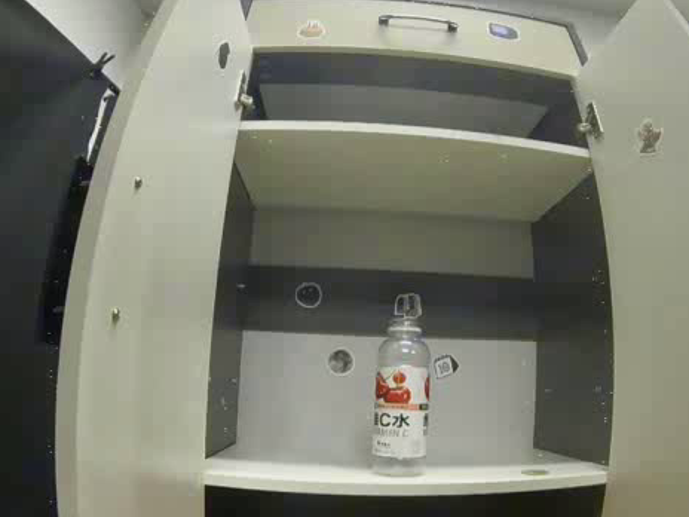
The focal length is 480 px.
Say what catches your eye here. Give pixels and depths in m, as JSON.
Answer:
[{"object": "bottle", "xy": [398, 398], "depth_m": 0.460}, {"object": "open cabinet", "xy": [406, 229], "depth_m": 0.747}]

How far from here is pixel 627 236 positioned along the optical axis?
0.461 meters

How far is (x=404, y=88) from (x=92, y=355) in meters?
0.596

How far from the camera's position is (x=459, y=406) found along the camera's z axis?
67.6cm

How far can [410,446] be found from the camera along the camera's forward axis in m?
0.447

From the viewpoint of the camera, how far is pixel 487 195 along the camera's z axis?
26.48 inches

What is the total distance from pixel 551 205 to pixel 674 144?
0.314 metres

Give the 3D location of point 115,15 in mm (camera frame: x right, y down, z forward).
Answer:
(-1027, -1322, 1759)

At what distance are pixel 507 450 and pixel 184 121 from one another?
0.670m

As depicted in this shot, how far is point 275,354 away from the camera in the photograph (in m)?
0.684

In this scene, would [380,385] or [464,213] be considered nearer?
[380,385]

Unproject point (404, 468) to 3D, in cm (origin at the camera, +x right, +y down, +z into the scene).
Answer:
(6.2, 24.0, 44.3)

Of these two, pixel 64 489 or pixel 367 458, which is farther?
pixel 367 458

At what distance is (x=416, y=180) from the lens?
2.115 ft

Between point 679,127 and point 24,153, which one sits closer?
point 679,127

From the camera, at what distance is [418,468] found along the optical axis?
1.474 feet

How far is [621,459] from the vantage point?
399mm

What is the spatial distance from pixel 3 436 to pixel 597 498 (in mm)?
1033
